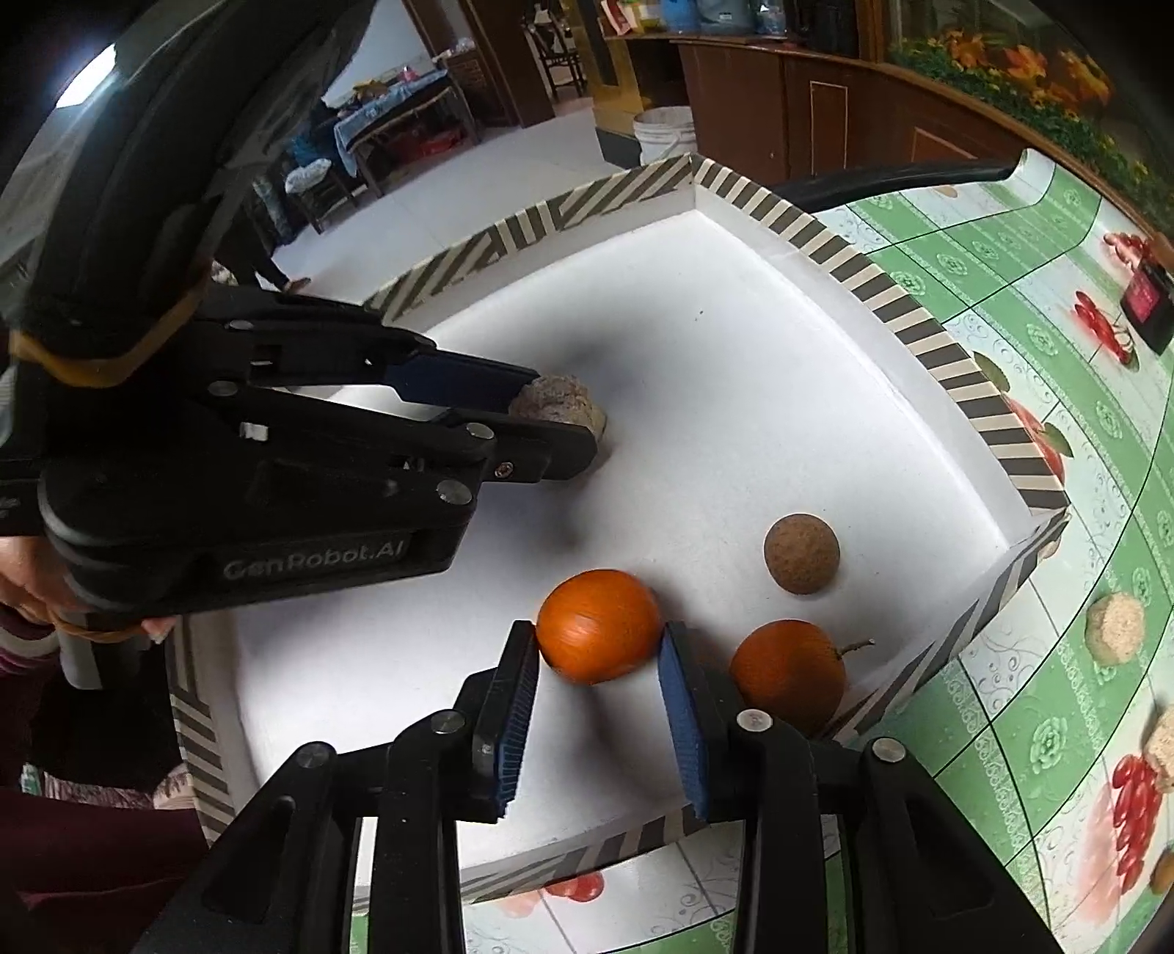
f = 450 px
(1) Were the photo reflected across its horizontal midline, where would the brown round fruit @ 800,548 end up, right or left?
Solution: right
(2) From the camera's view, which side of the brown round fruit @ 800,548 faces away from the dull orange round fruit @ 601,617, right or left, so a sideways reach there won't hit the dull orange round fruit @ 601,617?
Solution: right
